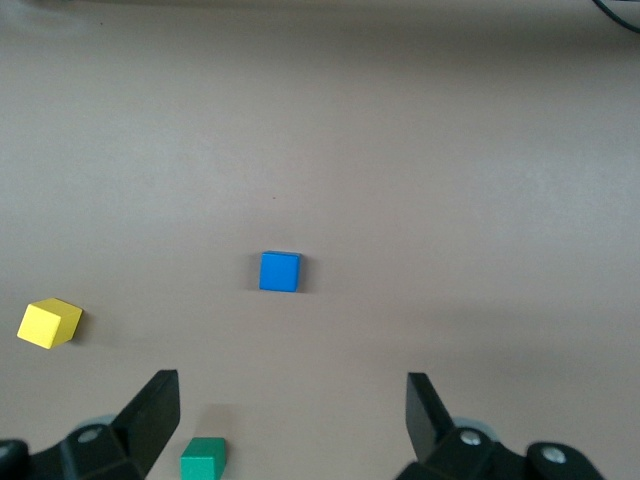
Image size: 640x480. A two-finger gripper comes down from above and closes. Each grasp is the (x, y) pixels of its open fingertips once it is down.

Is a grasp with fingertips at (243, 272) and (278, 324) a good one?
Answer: No

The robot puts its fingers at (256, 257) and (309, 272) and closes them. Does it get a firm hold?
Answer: Yes

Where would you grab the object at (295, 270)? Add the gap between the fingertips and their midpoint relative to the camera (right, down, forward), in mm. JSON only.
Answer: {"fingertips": [[256, 268], [307, 271]], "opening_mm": 72, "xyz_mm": [-57, 40, 547]}

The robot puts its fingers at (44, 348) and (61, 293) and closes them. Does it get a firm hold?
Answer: Yes

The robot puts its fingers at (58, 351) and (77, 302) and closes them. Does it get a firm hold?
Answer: Yes

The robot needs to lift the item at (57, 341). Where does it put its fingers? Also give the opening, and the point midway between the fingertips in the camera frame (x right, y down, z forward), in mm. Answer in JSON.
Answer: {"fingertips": [[37, 299], [63, 346]], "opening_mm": 77, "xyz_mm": [-392, 118, 553]}

